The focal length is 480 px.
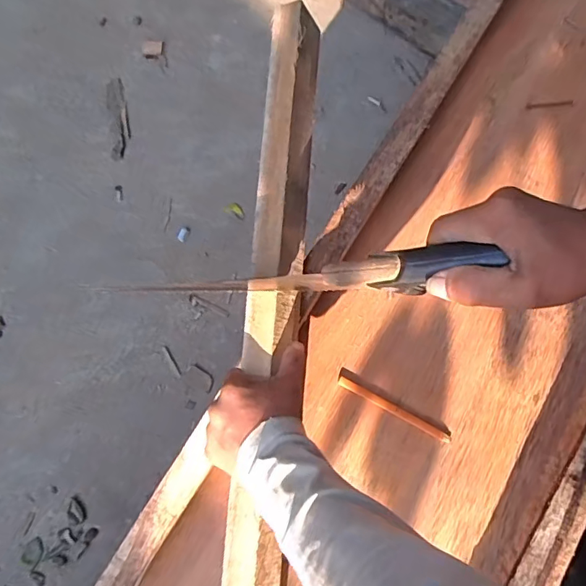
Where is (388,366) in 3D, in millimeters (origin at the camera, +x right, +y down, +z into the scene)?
(121, 94, 611)

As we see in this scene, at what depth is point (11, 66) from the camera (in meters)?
1.288

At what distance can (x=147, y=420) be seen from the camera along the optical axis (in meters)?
1.059

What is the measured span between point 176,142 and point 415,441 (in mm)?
973

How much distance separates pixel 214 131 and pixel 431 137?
0.727 metres

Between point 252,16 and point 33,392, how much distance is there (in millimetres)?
1119

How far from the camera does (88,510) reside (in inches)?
40.14

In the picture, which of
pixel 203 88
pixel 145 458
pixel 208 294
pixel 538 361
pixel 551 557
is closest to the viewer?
pixel 551 557

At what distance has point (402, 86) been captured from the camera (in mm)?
1257

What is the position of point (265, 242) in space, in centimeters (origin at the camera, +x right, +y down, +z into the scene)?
(-2.9, -5.5, 51.6)

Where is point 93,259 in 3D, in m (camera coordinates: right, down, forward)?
(-0.483, -0.081, 1.165)

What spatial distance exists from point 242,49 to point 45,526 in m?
1.249

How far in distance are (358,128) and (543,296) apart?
1047 mm

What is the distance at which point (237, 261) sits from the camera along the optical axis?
1186 mm

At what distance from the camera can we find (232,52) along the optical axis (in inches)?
51.42

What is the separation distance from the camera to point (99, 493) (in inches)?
40.34

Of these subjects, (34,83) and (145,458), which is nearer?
(145,458)

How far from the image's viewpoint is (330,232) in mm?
592

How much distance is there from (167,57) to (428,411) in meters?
1.151

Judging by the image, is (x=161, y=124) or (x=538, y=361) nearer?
(x=538, y=361)

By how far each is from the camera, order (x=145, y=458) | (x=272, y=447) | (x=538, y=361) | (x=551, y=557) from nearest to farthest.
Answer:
(x=272, y=447) → (x=551, y=557) → (x=538, y=361) → (x=145, y=458)

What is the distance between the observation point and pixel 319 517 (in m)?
0.351

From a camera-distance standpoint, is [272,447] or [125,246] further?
[125,246]
